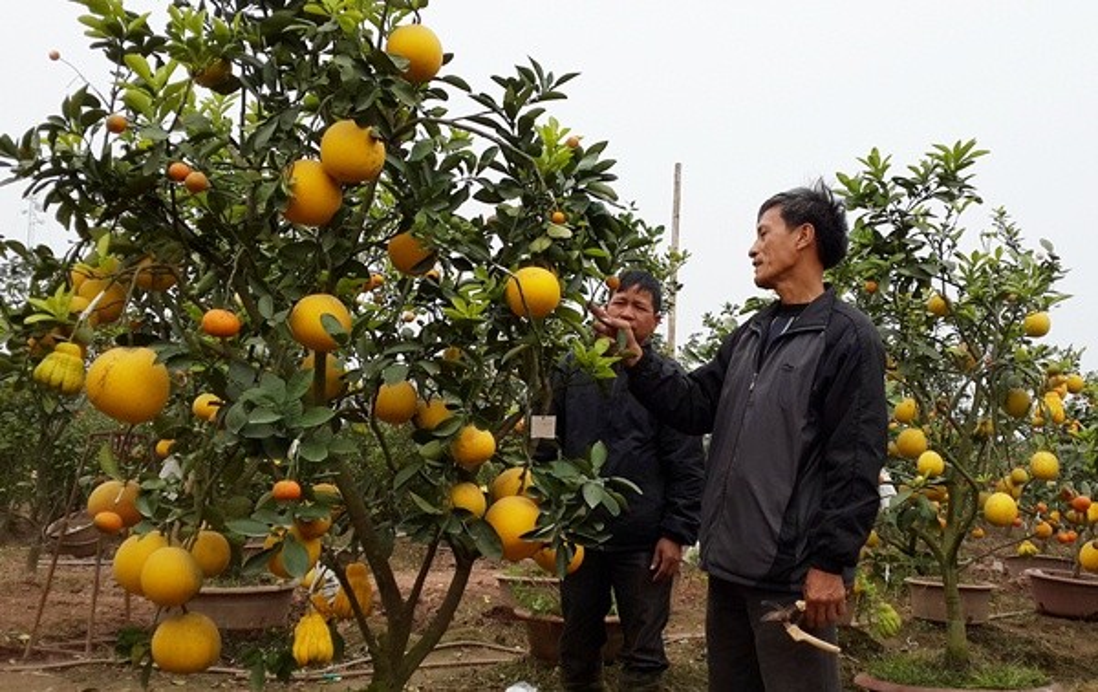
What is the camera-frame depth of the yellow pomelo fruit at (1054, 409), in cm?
409.8
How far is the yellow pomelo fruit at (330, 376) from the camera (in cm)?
200.2
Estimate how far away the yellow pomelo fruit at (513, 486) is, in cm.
205.1
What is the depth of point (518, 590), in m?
4.81
